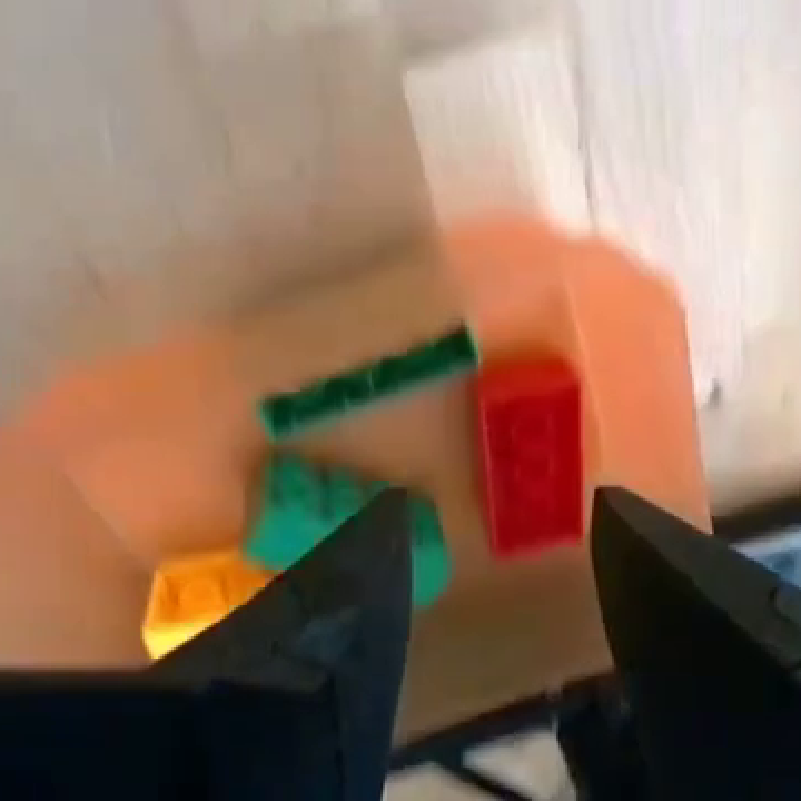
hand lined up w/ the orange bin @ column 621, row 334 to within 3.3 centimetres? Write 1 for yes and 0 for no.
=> 0
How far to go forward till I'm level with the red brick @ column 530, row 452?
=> About 10.7 centimetres
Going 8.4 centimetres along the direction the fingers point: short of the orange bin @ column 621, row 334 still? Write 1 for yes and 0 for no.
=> 1
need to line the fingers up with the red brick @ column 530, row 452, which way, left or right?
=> Right
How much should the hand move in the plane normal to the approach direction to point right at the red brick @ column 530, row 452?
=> Right: 1.6 centimetres and down: 3.7 centimetres
